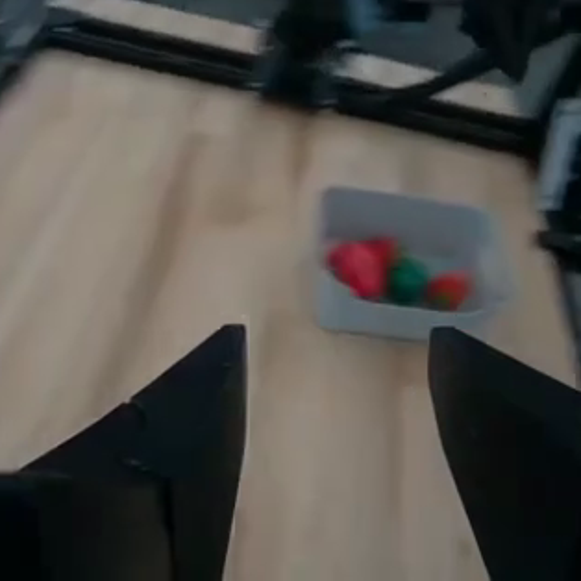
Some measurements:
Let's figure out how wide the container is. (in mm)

203

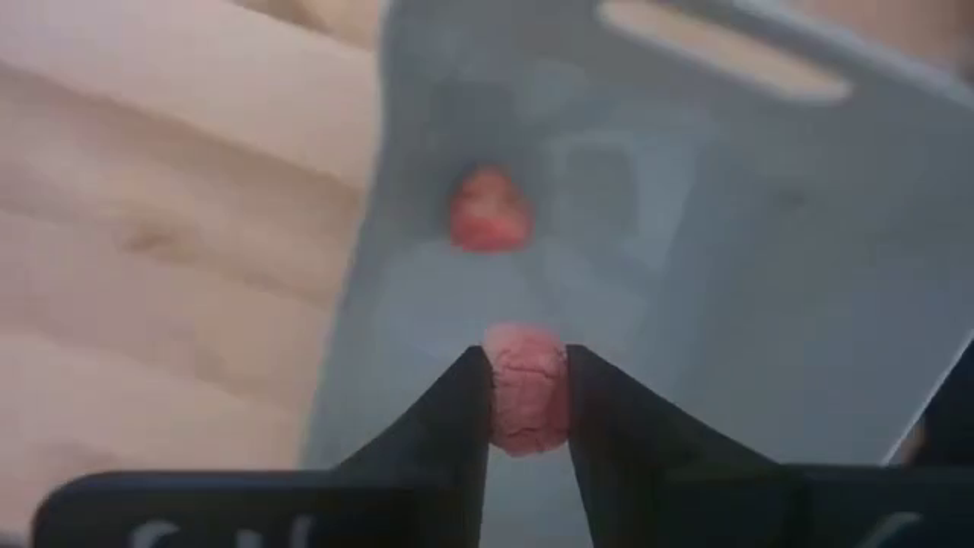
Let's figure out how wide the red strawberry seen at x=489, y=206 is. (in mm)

27

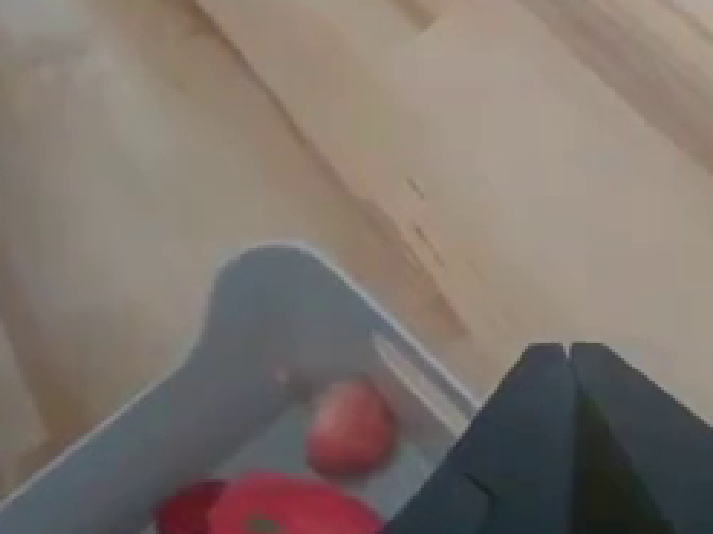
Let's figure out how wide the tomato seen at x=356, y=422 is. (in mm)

27

